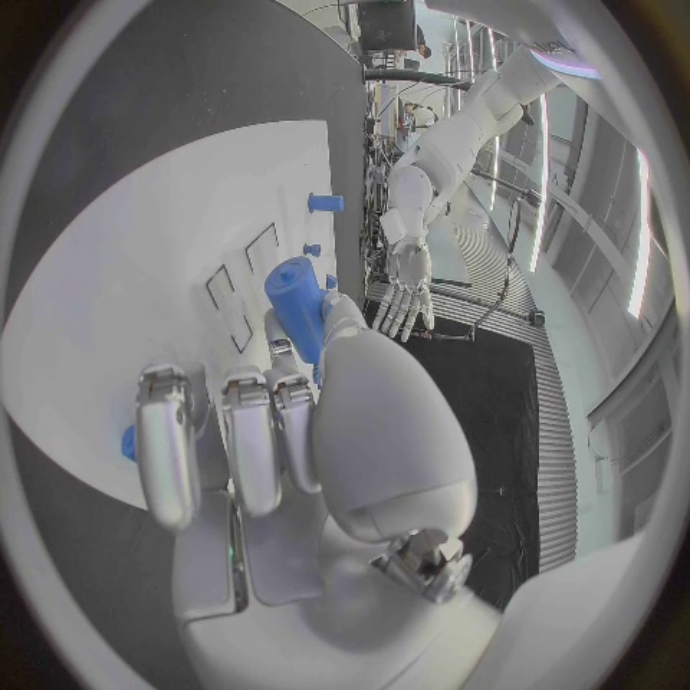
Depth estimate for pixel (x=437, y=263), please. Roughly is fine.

75 centimetres.

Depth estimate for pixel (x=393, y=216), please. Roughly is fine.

31 centimetres.

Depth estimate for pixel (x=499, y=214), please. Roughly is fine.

228 centimetres.

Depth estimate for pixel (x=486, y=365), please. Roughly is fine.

106 centimetres.

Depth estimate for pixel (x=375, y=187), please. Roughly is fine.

63 centimetres.

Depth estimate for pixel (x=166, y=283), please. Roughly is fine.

8 centimetres.

